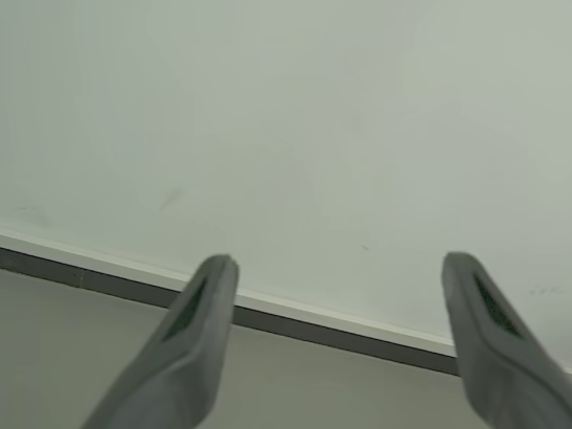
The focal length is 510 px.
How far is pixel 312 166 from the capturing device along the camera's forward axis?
664 millimetres

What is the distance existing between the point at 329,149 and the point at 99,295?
1.365ft

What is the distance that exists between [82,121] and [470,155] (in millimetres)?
490

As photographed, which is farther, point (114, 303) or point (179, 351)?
point (114, 303)

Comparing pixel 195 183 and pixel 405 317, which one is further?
pixel 405 317

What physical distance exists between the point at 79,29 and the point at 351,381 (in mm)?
603

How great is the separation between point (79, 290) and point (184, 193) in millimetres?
241

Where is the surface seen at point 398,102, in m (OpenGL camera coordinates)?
(0.137, 0.136, -0.613)

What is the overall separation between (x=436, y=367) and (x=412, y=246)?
25.3cm

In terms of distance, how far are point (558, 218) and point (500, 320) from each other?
0.69 metres

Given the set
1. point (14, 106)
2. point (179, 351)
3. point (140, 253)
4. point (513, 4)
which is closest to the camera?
point (179, 351)

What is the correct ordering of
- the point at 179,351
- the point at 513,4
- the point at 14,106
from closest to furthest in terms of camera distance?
1. the point at 179,351
2. the point at 513,4
3. the point at 14,106

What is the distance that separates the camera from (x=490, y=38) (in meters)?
0.57

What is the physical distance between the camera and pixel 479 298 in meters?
0.09

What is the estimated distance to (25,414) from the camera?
23.90 inches

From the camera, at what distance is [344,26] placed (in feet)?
1.88

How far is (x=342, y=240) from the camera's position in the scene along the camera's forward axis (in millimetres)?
720

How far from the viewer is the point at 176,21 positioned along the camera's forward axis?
58.5 centimetres

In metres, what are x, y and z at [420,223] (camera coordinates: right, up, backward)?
(0.188, -0.012, -0.697)

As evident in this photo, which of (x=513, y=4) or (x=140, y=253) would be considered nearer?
(x=513, y=4)

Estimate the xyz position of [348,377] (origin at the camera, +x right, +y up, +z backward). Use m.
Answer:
(0.098, -0.254, -0.784)

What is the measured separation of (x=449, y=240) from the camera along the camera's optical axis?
27.83 inches

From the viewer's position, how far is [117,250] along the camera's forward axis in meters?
0.75
